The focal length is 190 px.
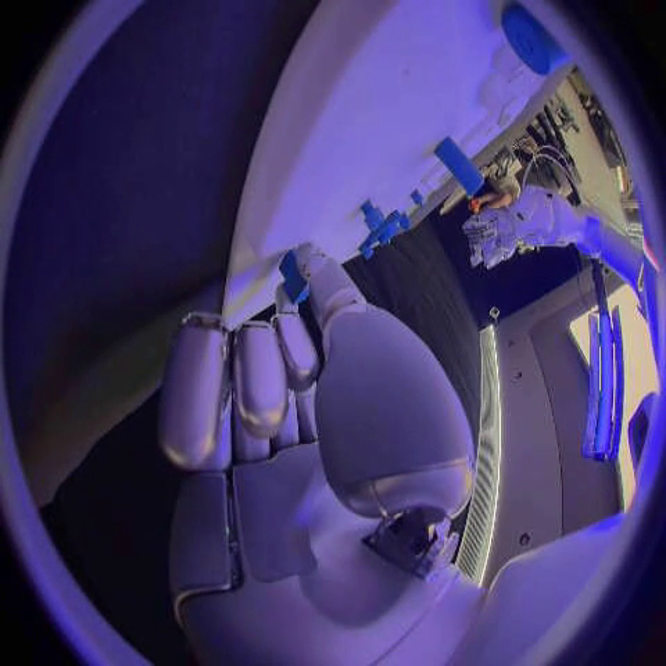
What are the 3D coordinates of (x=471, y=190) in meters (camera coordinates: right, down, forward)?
(0.105, -0.083, 0.098)

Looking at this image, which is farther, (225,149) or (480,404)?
(480,404)

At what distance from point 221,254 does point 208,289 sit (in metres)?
0.024

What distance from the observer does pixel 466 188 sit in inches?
4.08

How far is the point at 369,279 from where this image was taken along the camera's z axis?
90.7cm

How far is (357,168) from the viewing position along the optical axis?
0.070 meters

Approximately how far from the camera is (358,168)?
0.070 meters

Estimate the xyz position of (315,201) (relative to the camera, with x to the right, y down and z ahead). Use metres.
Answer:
(-0.005, -0.045, 0.074)

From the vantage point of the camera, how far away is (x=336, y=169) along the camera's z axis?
0.062m

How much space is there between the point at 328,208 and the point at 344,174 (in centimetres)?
2.1

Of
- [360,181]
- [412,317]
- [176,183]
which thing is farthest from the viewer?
[412,317]

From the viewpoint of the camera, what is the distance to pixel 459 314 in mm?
1708

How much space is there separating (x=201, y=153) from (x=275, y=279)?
11.8 cm

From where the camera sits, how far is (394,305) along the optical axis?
3.184ft

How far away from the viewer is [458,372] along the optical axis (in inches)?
50.45

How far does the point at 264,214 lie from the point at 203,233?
2.9 centimetres

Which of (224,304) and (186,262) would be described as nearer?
(186,262)

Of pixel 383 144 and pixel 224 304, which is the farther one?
pixel 224 304

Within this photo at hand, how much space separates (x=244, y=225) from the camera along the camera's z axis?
0.238 ft

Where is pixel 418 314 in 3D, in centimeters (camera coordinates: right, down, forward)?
(57.7, -8.5, 110.9)

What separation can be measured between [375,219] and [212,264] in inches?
3.88

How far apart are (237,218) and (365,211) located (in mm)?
79

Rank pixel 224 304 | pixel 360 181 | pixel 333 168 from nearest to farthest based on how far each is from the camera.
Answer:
pixel 333 168, pixel 360 181, pixel 224 304
